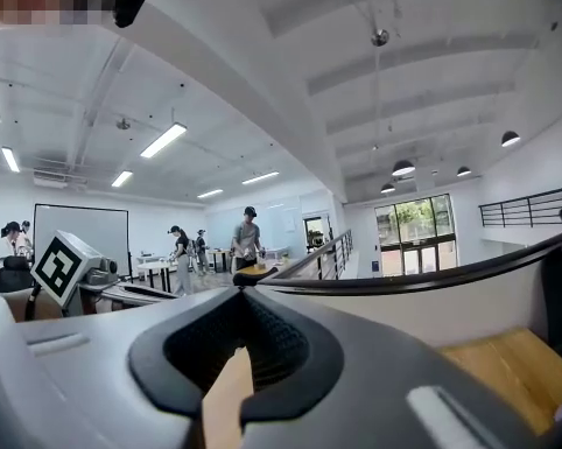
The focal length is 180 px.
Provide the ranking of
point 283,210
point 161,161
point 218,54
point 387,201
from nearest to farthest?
1. point 218,54
2. point 161,161
3. point 283,210
4. point 387,201

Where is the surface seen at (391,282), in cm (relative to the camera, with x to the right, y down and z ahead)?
(45.5, 24.1, 68.6)

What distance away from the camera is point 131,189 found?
175.71 inches

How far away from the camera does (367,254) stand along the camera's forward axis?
7289mm

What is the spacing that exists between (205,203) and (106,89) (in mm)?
5316

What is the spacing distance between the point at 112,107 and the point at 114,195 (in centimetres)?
338.5

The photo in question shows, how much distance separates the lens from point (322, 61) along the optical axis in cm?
222.4

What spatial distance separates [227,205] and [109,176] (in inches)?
166.12

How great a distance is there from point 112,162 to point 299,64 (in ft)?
17.417

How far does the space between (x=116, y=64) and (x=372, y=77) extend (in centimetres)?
417.1

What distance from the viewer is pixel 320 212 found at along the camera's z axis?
5888mm

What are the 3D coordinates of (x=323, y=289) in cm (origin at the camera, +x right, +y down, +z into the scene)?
(18.8, 28.2, 76.2)

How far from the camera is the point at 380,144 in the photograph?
493.4 cm

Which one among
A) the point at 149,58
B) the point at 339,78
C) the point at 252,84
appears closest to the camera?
the point at 252,84

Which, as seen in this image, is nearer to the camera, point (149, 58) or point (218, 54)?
point (218, 54)

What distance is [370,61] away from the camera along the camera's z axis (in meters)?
2.250

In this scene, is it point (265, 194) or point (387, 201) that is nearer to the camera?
point (265, 194)

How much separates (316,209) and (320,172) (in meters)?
2.854

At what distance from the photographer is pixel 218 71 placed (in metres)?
0.740

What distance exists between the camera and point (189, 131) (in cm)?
333.1

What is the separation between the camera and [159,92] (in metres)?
2.008

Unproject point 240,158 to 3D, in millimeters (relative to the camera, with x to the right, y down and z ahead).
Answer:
(-1234, -2109, 5221)
